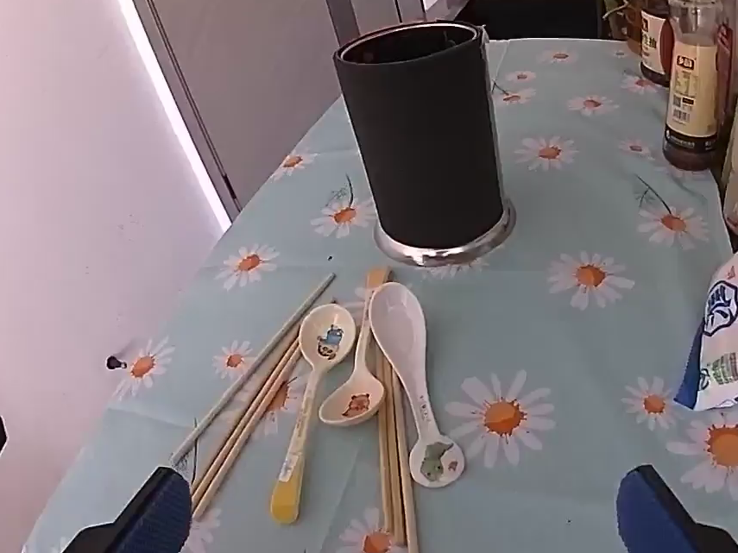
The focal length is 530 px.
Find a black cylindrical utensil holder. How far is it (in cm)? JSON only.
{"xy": [418, 87], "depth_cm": 31.0}
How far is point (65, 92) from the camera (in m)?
1.223
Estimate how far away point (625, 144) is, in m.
0.475
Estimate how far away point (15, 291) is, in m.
1.190
